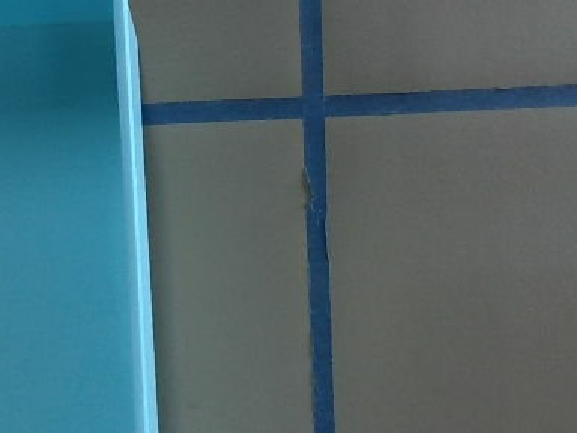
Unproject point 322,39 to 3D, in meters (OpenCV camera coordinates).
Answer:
(0.016, -0.083, 0.324)

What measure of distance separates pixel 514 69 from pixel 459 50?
28 mm

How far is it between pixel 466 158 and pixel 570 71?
0.209 ft

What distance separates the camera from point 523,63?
33.3 cm

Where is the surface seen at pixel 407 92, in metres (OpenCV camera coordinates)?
(0.056, -0.058, 0.330)

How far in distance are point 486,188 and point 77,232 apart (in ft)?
0.637

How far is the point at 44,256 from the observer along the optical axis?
0.320 metres

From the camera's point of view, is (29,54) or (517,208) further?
(517,208)

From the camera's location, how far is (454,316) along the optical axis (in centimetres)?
34.1

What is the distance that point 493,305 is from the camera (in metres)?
0.342

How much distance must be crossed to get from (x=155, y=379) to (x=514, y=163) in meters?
0.197

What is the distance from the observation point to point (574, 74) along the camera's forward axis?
335 millimetres

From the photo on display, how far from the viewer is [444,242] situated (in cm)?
33.7

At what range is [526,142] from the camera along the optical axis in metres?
0.336

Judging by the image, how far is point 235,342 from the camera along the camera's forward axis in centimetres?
33.3

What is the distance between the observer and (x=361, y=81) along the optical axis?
0.327 metres

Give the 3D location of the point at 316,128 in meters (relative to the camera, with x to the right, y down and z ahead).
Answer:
(0.013, -0.041, 0.327)

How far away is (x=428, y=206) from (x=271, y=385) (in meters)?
0.114

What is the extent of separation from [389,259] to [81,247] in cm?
14.6

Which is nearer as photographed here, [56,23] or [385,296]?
[56,23]

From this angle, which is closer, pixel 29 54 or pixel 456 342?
pixel 29 54
